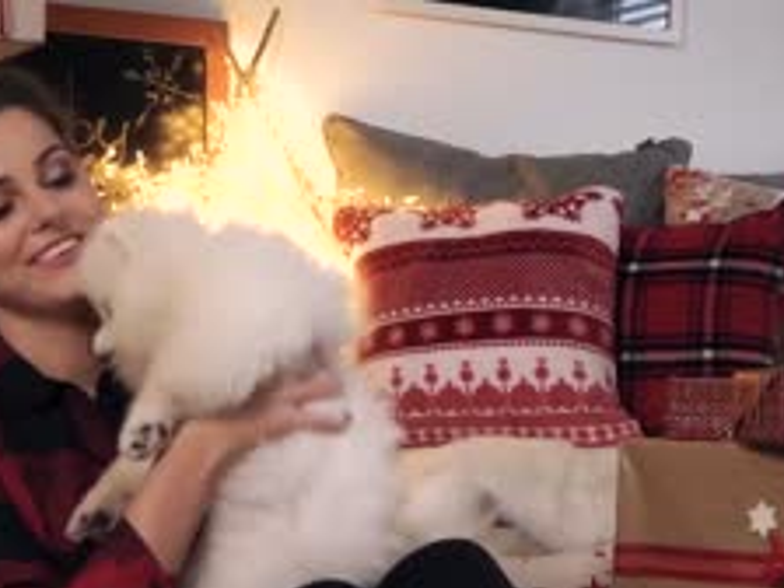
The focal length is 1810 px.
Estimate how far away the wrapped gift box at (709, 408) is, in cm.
219.3
